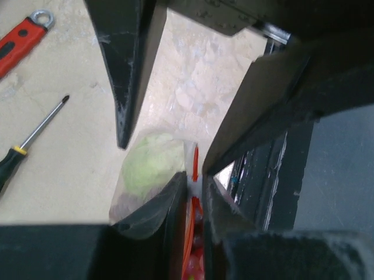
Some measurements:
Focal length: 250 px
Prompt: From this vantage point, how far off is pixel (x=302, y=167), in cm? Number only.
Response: 43.4

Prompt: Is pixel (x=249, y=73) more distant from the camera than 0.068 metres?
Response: yes

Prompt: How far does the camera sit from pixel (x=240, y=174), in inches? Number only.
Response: 16.4

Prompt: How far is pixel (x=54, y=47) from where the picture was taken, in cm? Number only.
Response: 41.2

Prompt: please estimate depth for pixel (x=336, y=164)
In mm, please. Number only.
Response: 449

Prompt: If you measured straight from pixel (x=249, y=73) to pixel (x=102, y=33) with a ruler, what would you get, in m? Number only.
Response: 0.077

